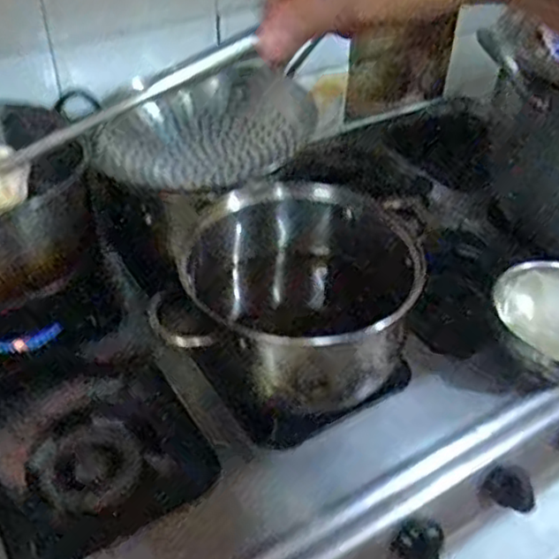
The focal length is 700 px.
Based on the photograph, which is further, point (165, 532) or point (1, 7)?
point (1, 7)

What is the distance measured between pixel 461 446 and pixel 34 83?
23.02 inches

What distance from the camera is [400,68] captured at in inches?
42.03

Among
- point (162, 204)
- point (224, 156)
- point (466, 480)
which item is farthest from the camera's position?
point (224, 156)

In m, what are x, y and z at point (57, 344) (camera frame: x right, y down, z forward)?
(-0.223, 0.066, 0.706)

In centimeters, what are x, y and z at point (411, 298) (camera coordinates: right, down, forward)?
(11.8, 1.7, 62.0)

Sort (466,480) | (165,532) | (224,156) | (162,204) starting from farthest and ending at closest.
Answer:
1. (224,156)
2. (162,204)
3. (466,480)
4. (165,532)

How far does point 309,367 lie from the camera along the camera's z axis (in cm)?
54.7

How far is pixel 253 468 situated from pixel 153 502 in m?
0.090

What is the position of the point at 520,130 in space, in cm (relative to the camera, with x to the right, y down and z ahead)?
(26.2, -16.2, 75.6)

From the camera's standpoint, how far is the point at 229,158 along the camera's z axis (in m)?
0.798

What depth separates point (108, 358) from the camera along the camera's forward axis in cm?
68.7

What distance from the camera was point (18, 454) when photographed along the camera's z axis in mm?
610

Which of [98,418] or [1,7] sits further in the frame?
[1,7]

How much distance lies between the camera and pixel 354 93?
1132 millimetres

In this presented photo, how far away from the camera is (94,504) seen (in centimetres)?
58.4

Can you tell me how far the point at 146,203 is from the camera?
709mm

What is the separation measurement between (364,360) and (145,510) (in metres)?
0.221

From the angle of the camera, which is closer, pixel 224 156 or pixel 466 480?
pixel 466 480

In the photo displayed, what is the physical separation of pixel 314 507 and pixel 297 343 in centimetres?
17.5

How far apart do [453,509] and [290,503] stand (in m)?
0.152

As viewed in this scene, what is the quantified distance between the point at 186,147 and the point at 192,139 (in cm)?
1.1

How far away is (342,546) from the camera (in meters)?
0.600
